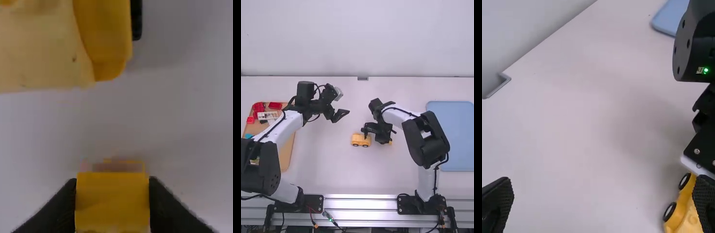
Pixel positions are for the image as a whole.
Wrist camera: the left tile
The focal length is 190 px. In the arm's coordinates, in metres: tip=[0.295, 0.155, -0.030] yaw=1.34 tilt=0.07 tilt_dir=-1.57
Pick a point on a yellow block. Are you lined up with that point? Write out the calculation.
Yellow block: pixel (112, 208)
Going straight down, the gripper lands at: (113, 188)
Offset right in the image ≈ 0.001 m
Offset up in the image ≈ 0.005 m (as if seen from straight overhead; perspective puts the point's pixel below the landing spot)
Image right, in the arm's axes = (cos(yaw), sin(yaw)) = (cos(1.34), sin(1.34)) = (0.229, 0.973)
Image up, in the arm's axes = (-sin(yaw), cos(yaw)) = (-0.973, 0.229)
Move = offset right × image right + offset up × image up = 0.001 × (0.229, 0.973) + 0.005 × (-0.973, 0.229) = (-0.005, 0.002) m
Target = tip + move = (0.295, 0.155) + (-0.005, 0.002) = (0.290, 0.157) m
Distance to move = √((-0.005)² + 0.002²) = 0.005 m
Lined up (within 0.02 m)? 0.005 < 0.02, so yes
